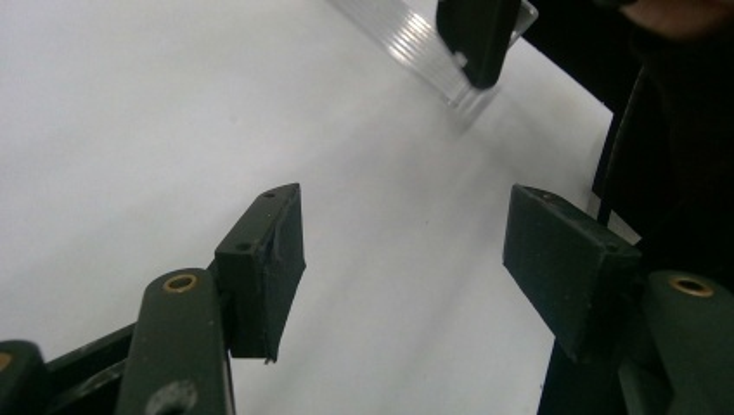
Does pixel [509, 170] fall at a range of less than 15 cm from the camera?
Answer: no
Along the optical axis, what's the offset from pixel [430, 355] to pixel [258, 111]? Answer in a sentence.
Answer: The camera's distance to pixel [258, 111] is greater than its distance to pixel [430, 355] by 3.7 cm.
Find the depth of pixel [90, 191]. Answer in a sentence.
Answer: The scene depth at pixel [90, 191] is 17.5 cm.
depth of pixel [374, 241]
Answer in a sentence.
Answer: Seen from the camera, pixel [374, 241] lies at a depth of 22.8 cm.
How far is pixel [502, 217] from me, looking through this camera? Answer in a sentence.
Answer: From the lens, pixel [502, 217] is about 29.1 cm away.
